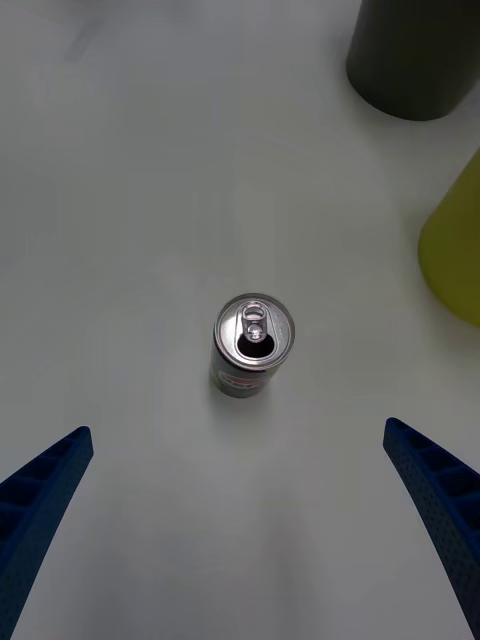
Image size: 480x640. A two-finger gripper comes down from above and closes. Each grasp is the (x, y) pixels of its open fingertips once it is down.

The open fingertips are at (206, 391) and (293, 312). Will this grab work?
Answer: Yes

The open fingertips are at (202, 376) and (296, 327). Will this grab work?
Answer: Yes

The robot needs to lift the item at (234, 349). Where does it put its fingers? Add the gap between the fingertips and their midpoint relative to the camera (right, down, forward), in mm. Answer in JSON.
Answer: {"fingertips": [[199, 321], [294, 370]], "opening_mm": 73, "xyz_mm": [8, 15, 268]}

